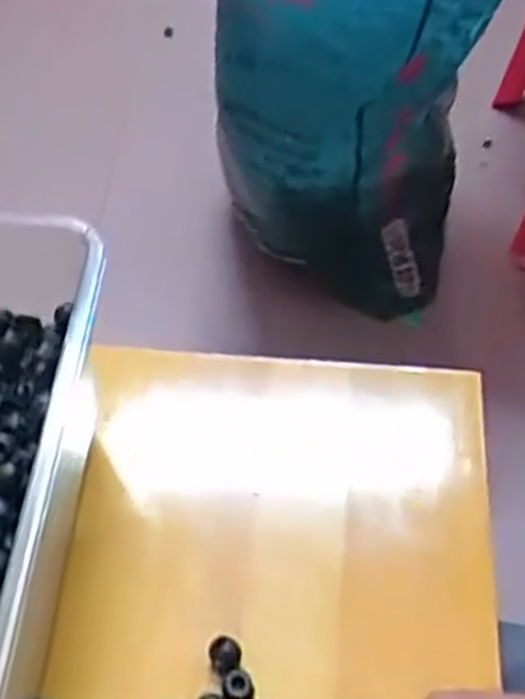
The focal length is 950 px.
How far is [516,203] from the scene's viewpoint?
144.5 centimetres

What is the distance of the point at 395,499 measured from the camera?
59.5 cm

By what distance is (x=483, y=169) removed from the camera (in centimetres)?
136.6

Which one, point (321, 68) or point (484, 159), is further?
point (484, 159)

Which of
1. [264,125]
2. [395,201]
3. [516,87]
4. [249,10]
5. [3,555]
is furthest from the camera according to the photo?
[516,87]

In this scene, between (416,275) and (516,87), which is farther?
(516,87)

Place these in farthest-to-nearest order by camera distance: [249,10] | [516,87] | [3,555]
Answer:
1. [516,87]
2. [249,10]
3. [3,555]

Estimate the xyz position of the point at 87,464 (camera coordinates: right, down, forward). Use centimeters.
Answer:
(-10.2, 6.6, 55.4)

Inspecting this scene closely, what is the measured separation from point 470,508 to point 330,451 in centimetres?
9.4

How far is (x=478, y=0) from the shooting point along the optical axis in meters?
0.882

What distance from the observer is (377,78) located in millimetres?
919

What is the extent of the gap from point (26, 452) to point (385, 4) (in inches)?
22.95

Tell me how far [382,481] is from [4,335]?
0.822ft

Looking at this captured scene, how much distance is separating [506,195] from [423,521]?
0.934 metres

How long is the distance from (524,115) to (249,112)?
1.984 ft

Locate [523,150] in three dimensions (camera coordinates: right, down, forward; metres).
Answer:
(0.385, -0.295, 1.414)

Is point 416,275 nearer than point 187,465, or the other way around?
point 187,465

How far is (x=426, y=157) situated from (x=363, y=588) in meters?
0.609

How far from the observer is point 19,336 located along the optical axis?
46.8 centimetres

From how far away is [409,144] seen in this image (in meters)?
1.037

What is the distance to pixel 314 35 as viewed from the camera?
88.6 centimetres

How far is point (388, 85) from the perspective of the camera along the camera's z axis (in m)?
0.933

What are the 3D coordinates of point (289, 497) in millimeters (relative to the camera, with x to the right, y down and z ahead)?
(16, 89, 588)
